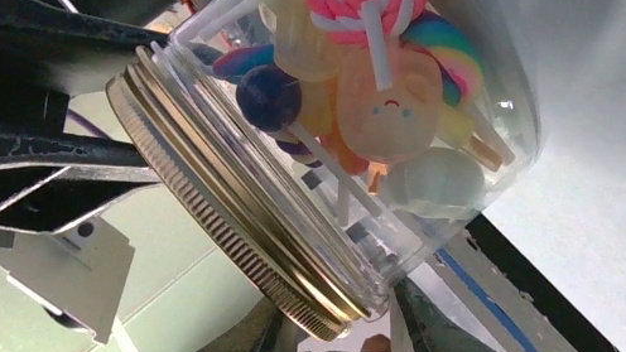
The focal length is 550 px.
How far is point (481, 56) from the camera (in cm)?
10.4
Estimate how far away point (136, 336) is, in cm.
167.5
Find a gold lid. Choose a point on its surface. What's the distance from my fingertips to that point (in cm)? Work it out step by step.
Where the fingertips would meet: at (345, 282), depth: about 14.9 cm
Gold lid: at (241, 196), depth: about 10.0 cm
Ahead = object depth - fingertip depth = 10.0 - 14.9 = -4.9 cm
Right of the fingertips: about -1.9 cm
Down from the fingertips: about -2.2 cm
Distance = sqrt(ahead^2 + right^2 + down^2) = sqrt((-4.9)^2 + (-1.9)^2 + (-2.2)^2) = 5.7 cm
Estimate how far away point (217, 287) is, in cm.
178.2
